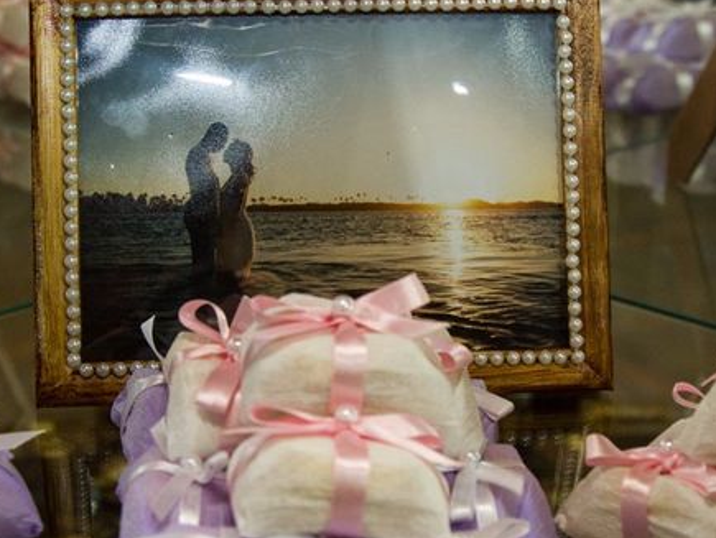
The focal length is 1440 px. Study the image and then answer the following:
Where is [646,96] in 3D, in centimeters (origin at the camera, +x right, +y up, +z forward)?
(26, 15, 129)

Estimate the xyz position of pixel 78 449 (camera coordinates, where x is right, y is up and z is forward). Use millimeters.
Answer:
(-145, -94, 745)

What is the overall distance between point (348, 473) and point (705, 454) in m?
0.17

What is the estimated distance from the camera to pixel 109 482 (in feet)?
2.32

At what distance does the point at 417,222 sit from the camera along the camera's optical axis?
2.57 feet

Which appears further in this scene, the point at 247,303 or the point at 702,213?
the point at 702,213

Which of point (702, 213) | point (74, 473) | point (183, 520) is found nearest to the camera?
point (183, 520)

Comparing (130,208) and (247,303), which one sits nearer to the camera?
(247,303)

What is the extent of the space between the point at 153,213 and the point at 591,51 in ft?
0.83

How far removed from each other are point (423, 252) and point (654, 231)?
1.08 feet

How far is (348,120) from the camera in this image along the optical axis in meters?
0.79

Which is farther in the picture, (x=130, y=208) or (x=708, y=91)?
(x=708, y=91)

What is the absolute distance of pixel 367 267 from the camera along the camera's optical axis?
777 mm

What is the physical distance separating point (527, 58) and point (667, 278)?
0.79ft

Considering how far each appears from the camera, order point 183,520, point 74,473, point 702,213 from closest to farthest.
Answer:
1. point 183,520
2. point 74,473
3. point 702,213

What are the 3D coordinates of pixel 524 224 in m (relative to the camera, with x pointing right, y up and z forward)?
(0.09, 0.02, 0.78)

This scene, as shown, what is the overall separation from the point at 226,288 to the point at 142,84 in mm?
119

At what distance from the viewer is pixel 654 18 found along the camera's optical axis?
1.30m

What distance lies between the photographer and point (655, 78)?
50.5 inches

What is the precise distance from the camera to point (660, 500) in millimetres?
606

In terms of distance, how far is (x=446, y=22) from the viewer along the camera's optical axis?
0.79 meters

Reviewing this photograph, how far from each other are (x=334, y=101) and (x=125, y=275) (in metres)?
0.15

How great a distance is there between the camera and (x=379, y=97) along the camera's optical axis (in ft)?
2.58
